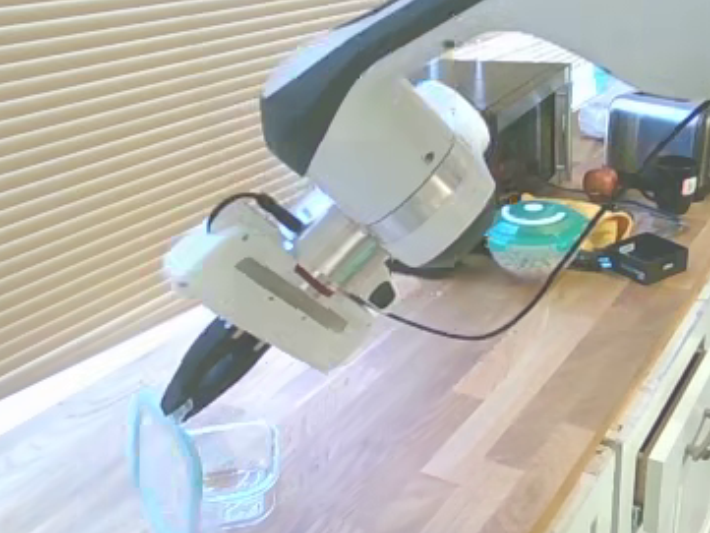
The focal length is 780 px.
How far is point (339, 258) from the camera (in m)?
0.623
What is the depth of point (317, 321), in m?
0.679
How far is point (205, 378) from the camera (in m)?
0.652
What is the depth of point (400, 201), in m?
0.532
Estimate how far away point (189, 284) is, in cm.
58.1
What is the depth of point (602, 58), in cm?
42.7
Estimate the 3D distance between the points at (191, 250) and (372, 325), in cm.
18.6
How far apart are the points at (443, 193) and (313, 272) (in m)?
0.155
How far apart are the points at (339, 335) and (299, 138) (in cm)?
24.0
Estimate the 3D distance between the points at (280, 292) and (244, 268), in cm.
4.3
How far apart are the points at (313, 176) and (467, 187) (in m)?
0.106
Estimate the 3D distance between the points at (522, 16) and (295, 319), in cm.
33.7
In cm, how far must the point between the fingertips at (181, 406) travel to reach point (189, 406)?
1.4
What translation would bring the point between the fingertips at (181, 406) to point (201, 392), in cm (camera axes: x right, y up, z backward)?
2.1, 1.3, 1.1
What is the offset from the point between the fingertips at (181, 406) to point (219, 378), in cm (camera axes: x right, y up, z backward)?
3.5, 2.5, 0.8
